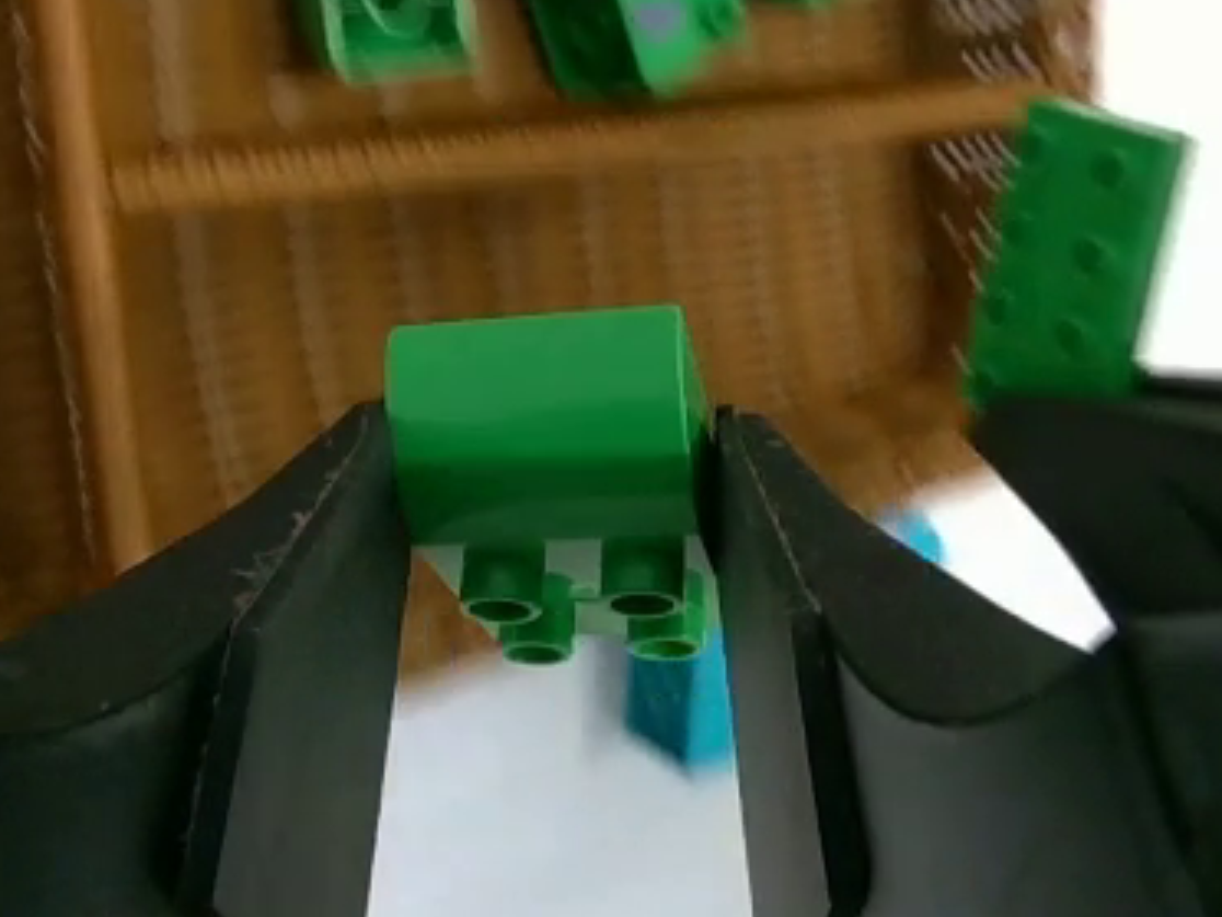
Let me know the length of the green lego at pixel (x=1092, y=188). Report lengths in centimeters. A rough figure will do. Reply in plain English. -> Maybe 5 cm.
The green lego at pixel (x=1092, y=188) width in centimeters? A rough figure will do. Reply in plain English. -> Probably around 3 cm.
